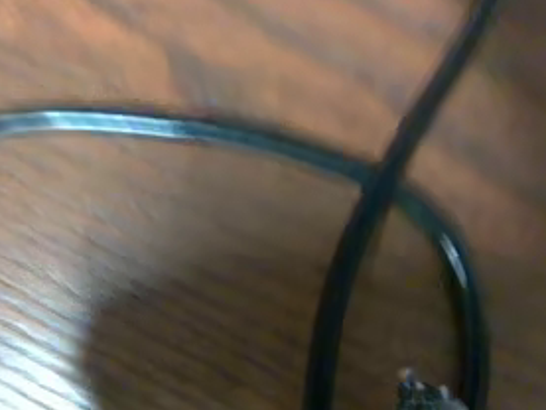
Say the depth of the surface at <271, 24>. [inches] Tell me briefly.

Somewhere near 5.3 inches.

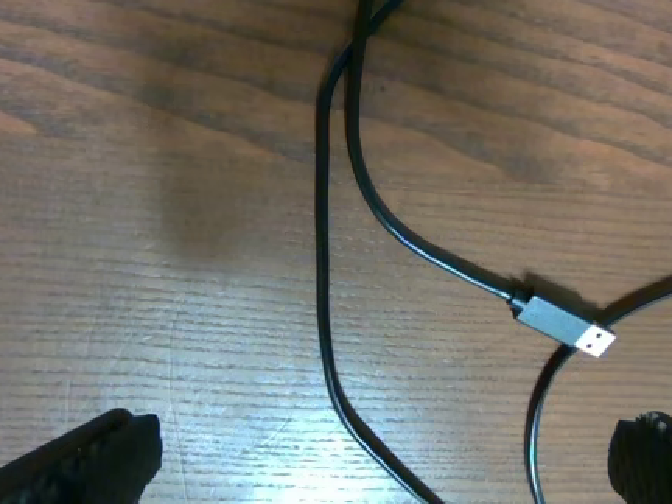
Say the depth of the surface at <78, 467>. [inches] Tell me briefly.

Somewhere near 3.2 inches.

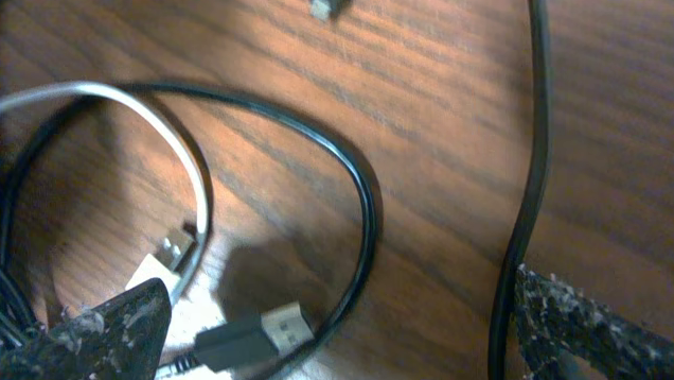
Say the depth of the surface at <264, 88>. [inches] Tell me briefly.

Somewhere near 4.8 inches.

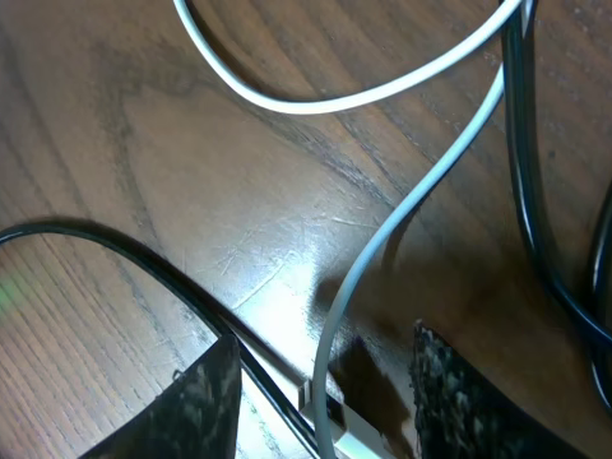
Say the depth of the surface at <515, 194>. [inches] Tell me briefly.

Somewhere near 3.8 inches.

